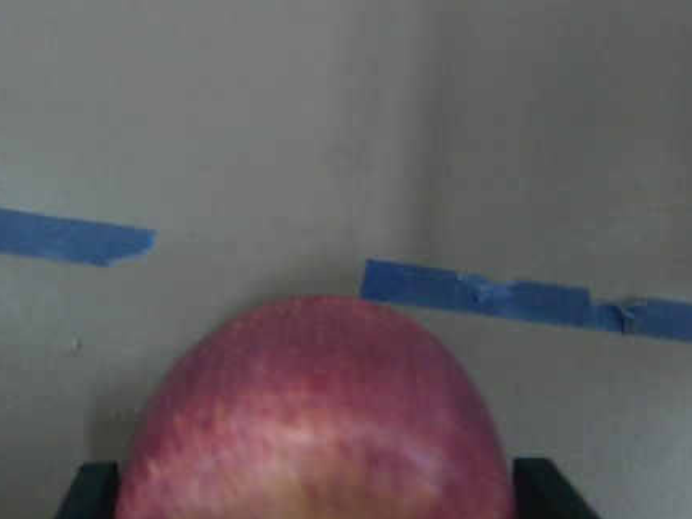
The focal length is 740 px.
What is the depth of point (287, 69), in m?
0.174
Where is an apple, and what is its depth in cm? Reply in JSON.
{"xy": [316, 455], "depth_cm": 12.0}
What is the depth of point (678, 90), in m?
0.187
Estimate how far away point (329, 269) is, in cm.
17.7
